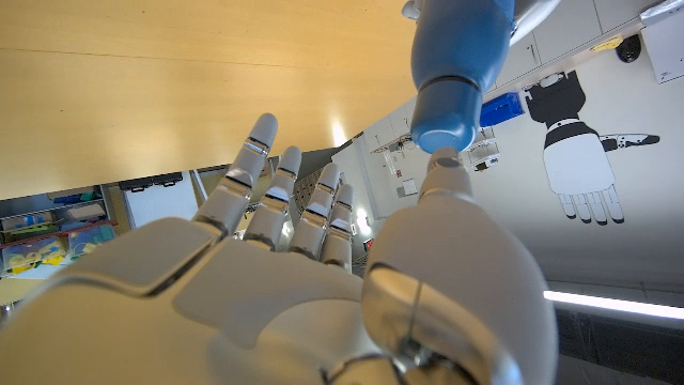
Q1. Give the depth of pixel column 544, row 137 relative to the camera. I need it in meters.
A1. 3.00

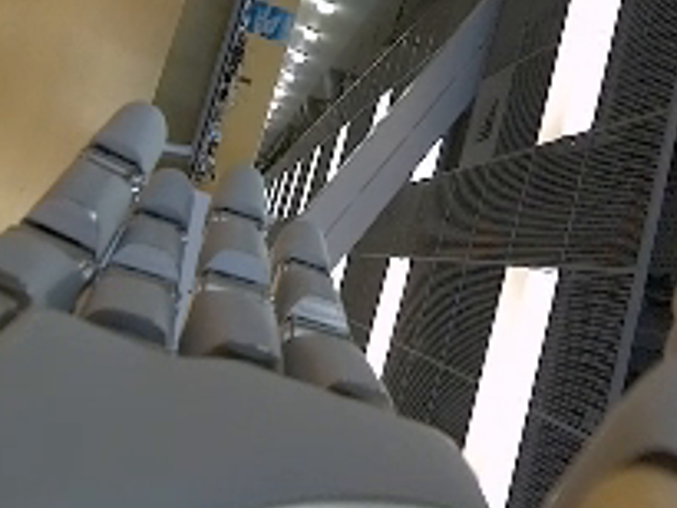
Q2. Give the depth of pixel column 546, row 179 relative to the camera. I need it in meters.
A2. 3.65

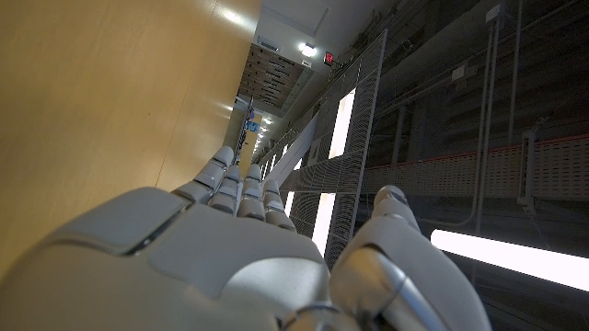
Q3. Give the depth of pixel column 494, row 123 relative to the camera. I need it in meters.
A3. 2.29

